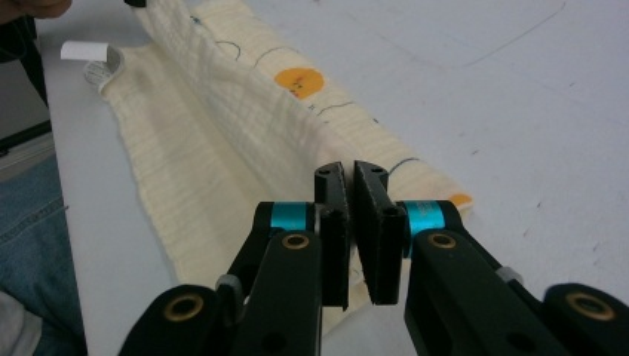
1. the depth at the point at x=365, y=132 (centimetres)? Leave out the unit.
20.1
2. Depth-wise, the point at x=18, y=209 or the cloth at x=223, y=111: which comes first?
cloth at x=223, y=111
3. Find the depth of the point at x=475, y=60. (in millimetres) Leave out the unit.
232
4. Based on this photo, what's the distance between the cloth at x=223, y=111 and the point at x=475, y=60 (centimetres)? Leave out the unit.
18.2
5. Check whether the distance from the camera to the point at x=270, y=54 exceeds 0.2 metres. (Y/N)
Y.
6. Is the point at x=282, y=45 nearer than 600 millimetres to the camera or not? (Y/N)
Y.
